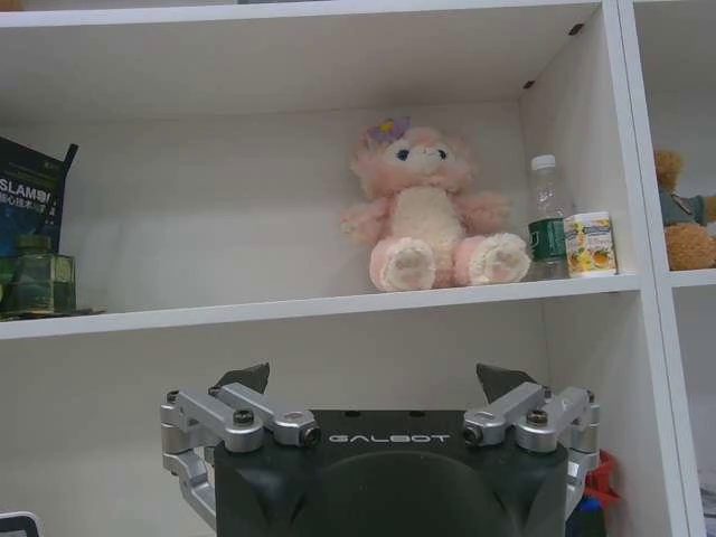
Operator: Given the spot at pixel x=340, y=244 and the spot at pixel x=345, y=231, return the one closer to the camera.
Robot: the spot at pixel x=345, y=231
Operator: please estimate depth for the spot at pixel x=234, y=121
Measure in mm. A rough figure will do.
Robot: around 728mm
Operator: I want to know how far the spot at pixel x=139, y=314 is from the camera. Measure in mm. A rough figure will do.
Robot: around 464mm
Operator: does the spot at pixel x=637, y=317 exceed 200mm in distance from the camera
Answer yes or no.
Robot: yes
Operator: Estimate the true distance between the spot at pixel x=340, y=244 and the spot at pixel x=518, y=36. Measure in mm. A rough figure will do.
Robot: around 388mm
